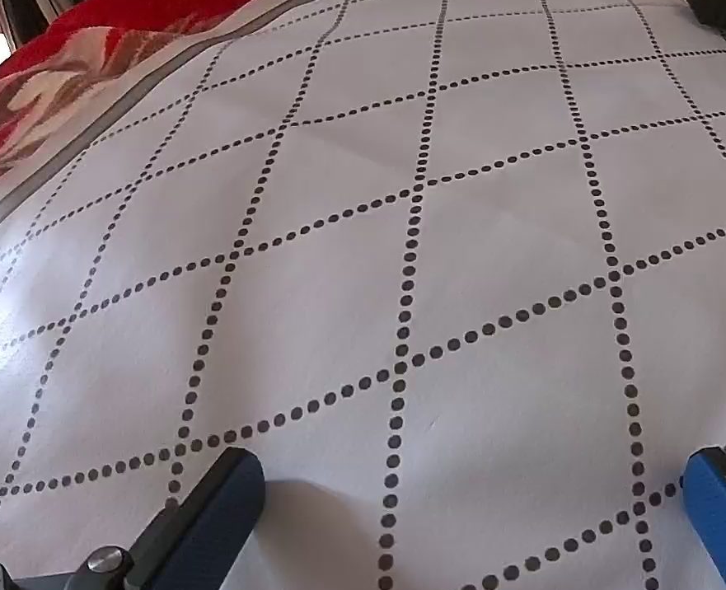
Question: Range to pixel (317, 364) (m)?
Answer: About 0.122 m from the camera.

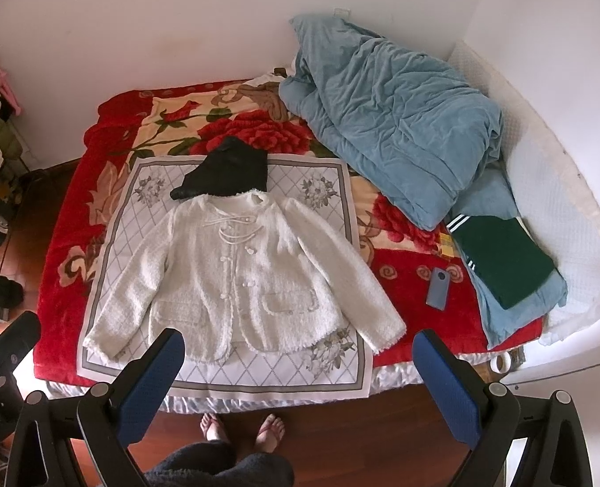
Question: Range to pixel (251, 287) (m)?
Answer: About 0.334 m from the camera.

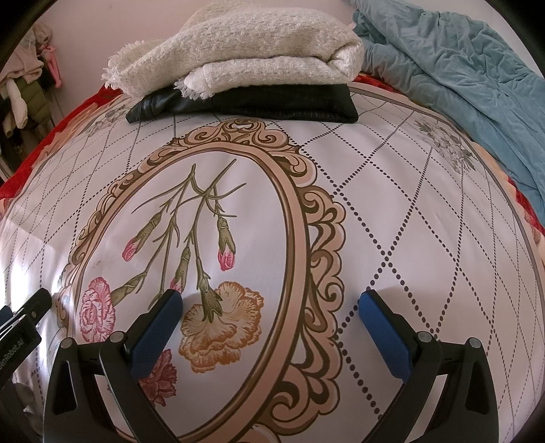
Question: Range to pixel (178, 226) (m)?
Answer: About 0.135 m from the camera.

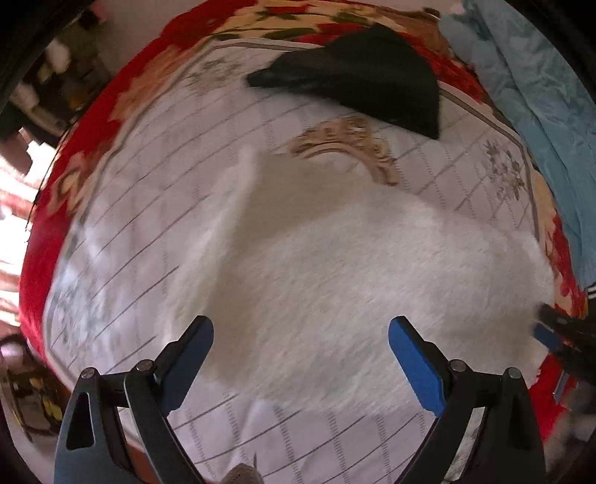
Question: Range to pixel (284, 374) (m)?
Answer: About 0.214 m from the camera.

